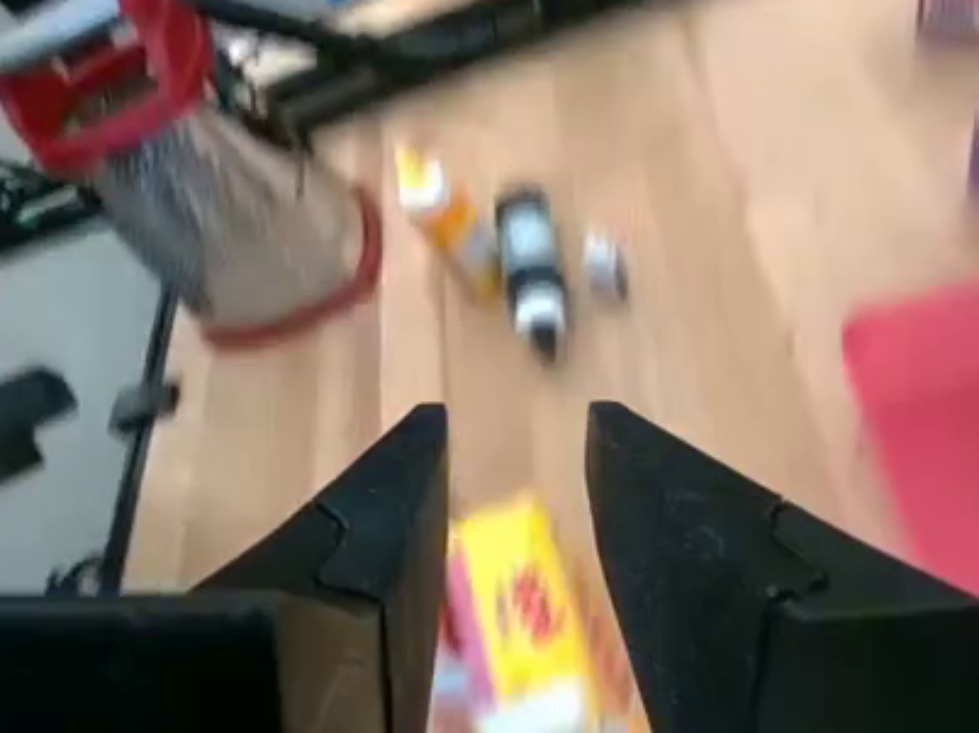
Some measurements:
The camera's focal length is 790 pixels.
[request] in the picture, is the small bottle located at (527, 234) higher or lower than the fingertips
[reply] Higher.
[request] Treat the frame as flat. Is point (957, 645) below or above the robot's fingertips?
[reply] Below.
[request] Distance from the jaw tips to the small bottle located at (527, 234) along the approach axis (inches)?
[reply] 13.9
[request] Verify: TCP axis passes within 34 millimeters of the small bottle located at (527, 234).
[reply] No.
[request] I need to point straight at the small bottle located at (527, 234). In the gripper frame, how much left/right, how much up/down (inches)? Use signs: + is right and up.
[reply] [1.7, -2.9]
